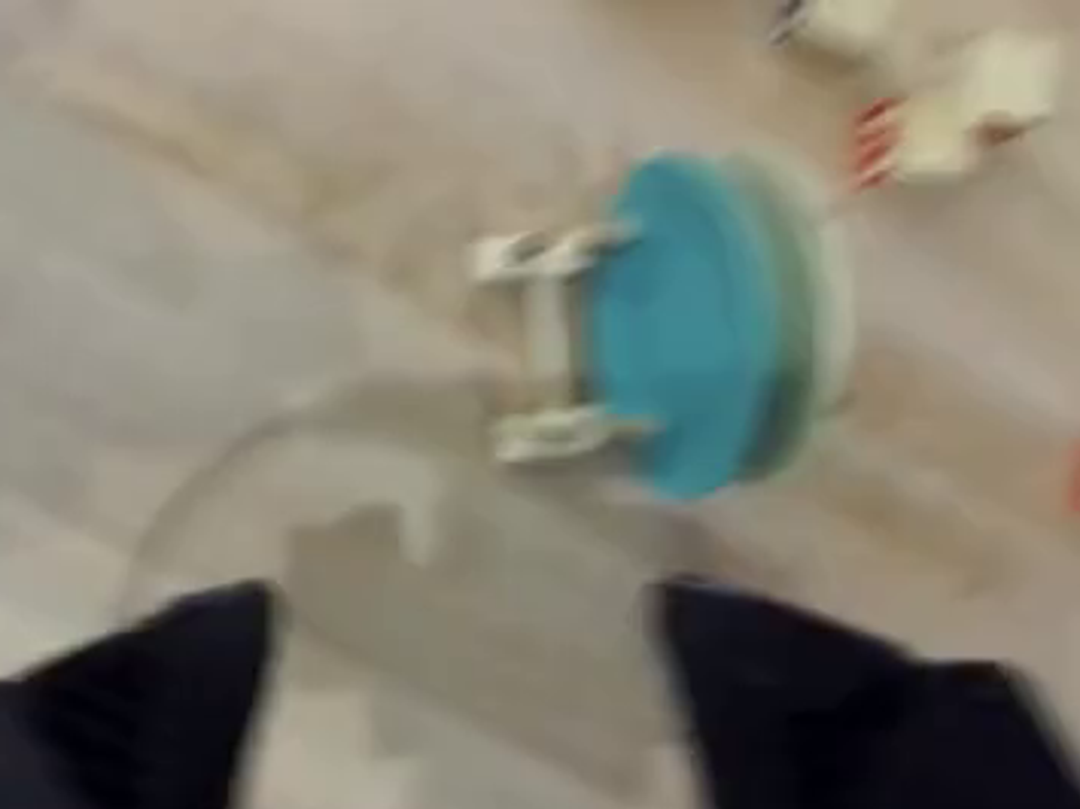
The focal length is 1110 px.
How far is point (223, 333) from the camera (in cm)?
41.3
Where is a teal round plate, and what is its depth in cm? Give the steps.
Location: (679, 287)
Endpoints: (682, 156), (682, 497)
Apparent span = 497 - 156 = 341 px
Actual span ~ 10.8 cm
Distance from the camera = focal length * actual span / apparent span = 1110 * 10.8 / 341 = 35.2 cm
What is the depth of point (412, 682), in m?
0.438
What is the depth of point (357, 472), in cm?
42.6
